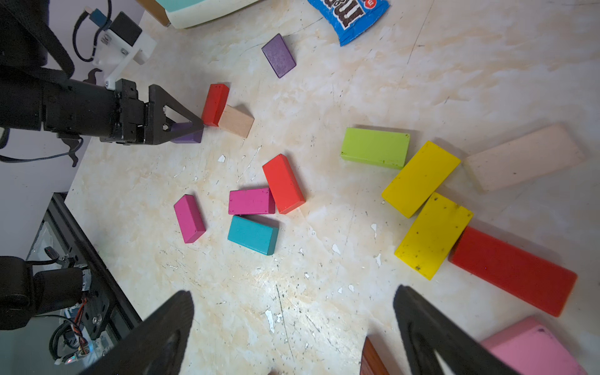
**Question:** Teleop here, how wide is the tan block at 236,121 so I can set the jaws?
**Answer:** 4.1 cm

**Question:** Work out which of the lone magenta block at 189,218 and the speckled yellow block at 433,235 is closer to the camera.
**Answer:** the speckled yellow block

**Question:** Give me the depth of the central magenta block at 250,201.
**Answer:** 25.8 cm

**Question:** Identify whichever of the long red block at 512,269 and the on-edge red block at 214,103 lies farther from the camera.
**Answer:** the on-edge red block

